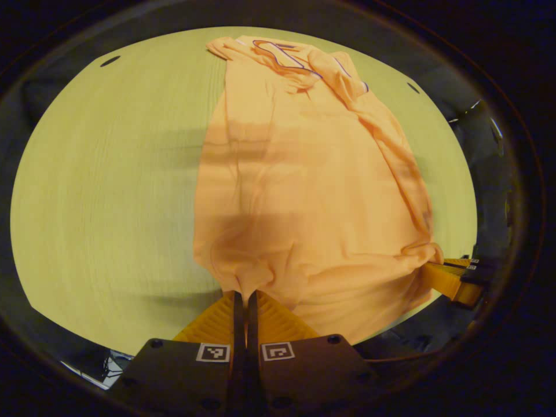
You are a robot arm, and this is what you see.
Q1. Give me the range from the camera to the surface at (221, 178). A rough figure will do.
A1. 0.15 m.

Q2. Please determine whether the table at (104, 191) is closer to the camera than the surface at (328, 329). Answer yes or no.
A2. Yes.

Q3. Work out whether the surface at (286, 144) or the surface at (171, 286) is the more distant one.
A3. The surface at (286, 144).

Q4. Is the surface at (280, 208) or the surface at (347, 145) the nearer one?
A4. The surface at (280, 208).

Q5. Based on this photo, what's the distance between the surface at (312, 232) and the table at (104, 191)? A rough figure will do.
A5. 0.21 m.

